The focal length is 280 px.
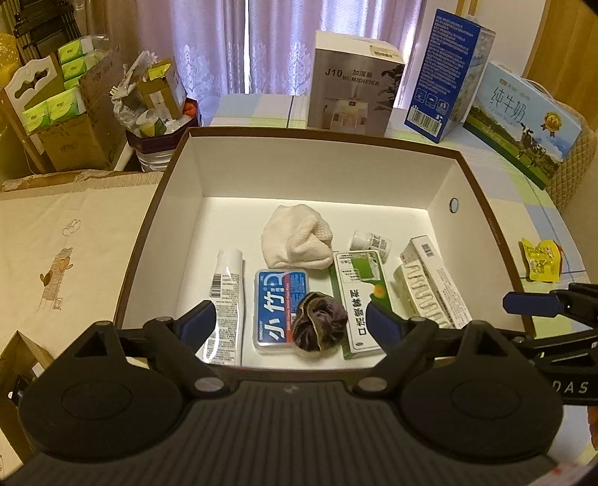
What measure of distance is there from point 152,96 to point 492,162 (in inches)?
40.56

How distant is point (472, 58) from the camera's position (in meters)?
0.351

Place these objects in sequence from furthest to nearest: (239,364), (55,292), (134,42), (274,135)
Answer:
1. (134,42)
2. (55,292)
3. (274,135)
4. (239,364)

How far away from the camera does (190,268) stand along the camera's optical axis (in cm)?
31.5

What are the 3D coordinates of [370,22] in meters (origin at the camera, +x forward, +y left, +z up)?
(1.008, -0.380, 1.034)

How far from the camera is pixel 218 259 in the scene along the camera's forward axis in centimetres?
30.2

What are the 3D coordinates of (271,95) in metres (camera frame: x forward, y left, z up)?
(0.572, 0.046, 0.320)

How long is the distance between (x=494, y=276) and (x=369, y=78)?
311 mm

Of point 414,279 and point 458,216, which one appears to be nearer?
point 414,279

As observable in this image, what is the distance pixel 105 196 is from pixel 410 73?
147.9cm

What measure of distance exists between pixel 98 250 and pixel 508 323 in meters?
0.855

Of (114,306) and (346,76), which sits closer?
(346,76)

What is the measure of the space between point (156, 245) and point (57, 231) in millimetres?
756

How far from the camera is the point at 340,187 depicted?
0.362m

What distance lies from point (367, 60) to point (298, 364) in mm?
394

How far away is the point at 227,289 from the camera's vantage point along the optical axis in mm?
281

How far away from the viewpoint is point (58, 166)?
30.50 inches

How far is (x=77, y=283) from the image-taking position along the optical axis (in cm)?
56.4

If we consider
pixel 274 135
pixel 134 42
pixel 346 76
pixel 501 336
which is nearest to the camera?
pixel 501 336

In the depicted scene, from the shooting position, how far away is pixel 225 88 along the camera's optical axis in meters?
1.343

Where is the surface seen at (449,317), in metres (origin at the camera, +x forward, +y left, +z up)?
(0.257, -0.169, -0.086)

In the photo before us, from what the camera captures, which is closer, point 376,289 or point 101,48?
point 376,289

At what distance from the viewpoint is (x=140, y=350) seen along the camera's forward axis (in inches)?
3.27
